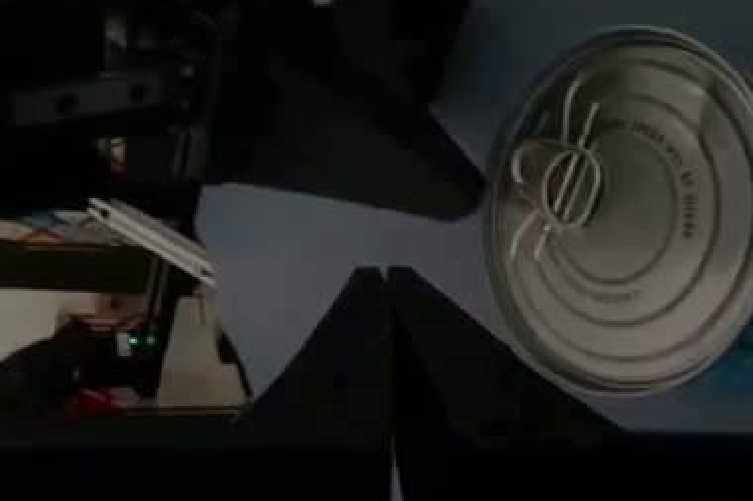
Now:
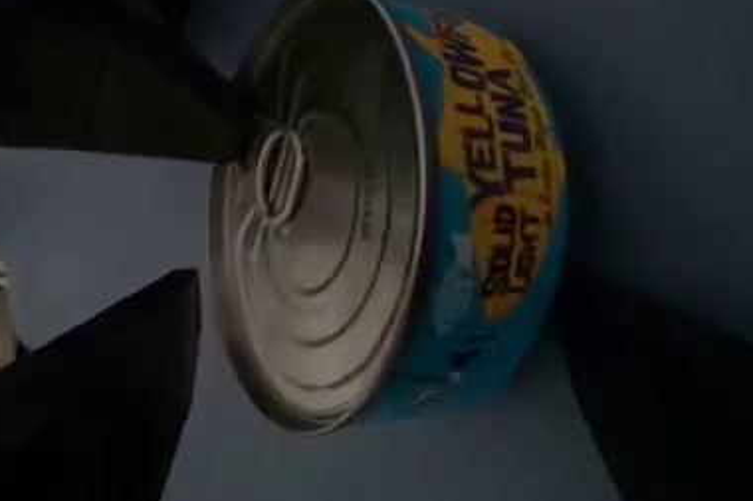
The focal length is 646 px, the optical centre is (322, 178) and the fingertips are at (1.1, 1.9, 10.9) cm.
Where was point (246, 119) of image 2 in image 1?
[517, 145]
